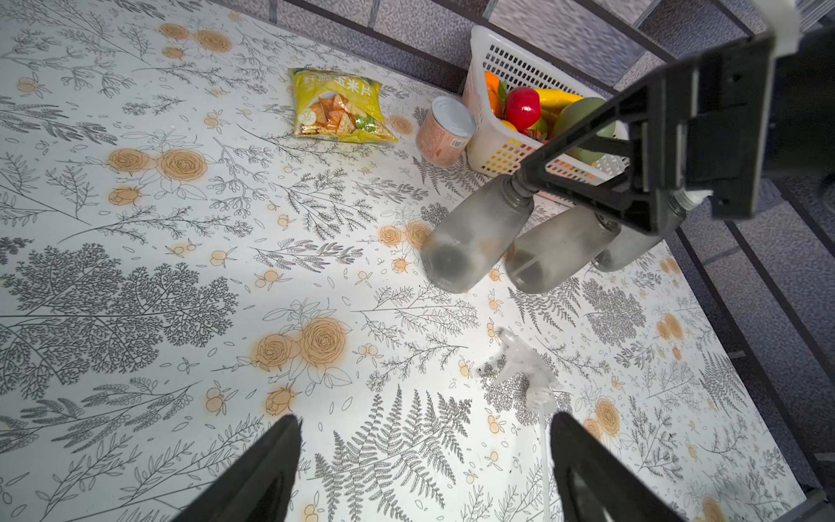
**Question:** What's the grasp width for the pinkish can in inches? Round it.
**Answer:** ~3 inches.

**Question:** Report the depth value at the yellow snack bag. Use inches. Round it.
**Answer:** ~14 inches.

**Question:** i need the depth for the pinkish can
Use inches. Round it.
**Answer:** ~16 inches.

